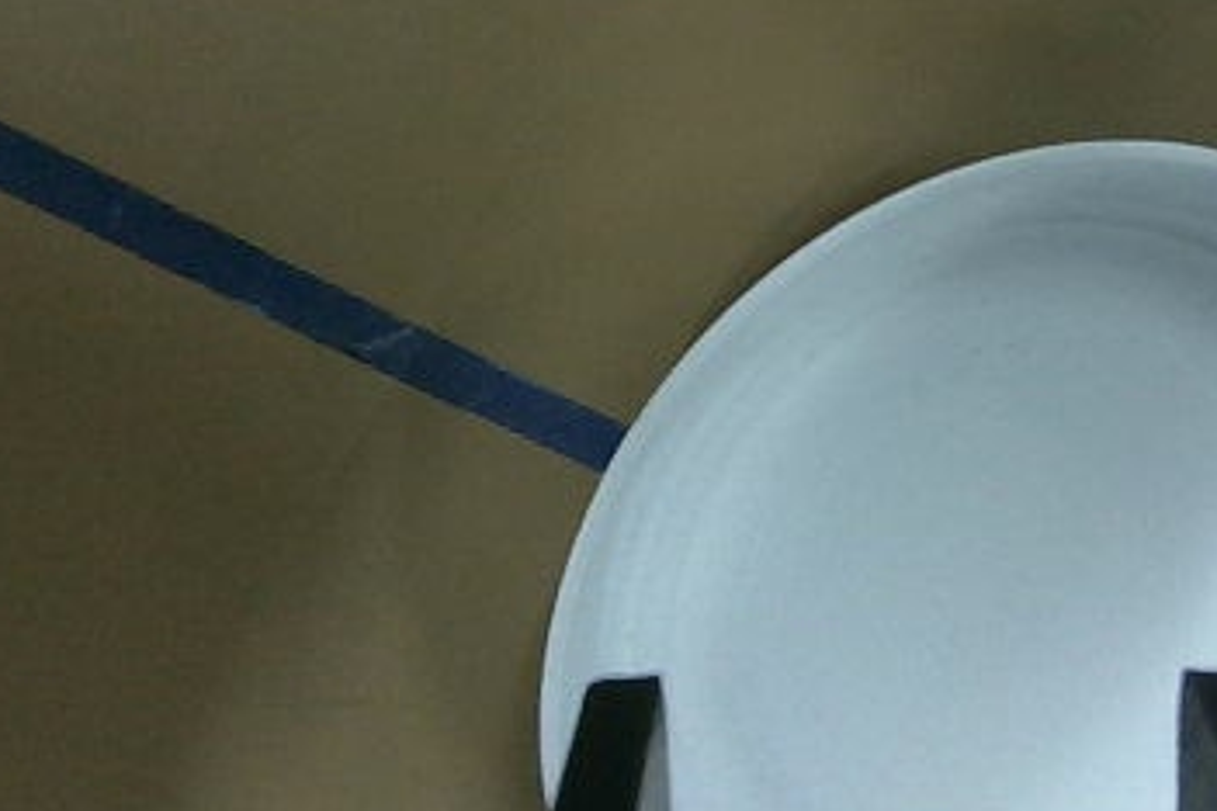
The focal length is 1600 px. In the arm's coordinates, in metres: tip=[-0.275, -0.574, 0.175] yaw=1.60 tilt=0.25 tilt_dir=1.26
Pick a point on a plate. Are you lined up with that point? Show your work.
Plate: pixel (1066, 525)
Going straight down, the gripper lands at: (656, 311)
Error right in the picture ≈ 0.086 m
Error up in the picture ≈ -0.050 m
Picture right, in the arm's axes = (cos(yaw), sin(yaw)) = (cos(1.60), sin(1.60)) = (-0.029, 1.000)
Picture up, in the arm's axes = (-sin(yaw), cos(yaw)) = (-1.000, -0.029)
Move = error right * picture right + error up * picture up = 0.086 * (-0.029, 1.000) + (-0.050) * (-1.000, -0.029) = (0.048, 0.087) m
New position = tip + move = (-0.275, -0.574) + (0.048, 0.087) = (-0.227, -0.487) m
Distance to move = sqrt(0.048^2 + 0.087^2) = 0.099 m
Lined up (within 0.02 m)? 0.099 >= 0.02, so no
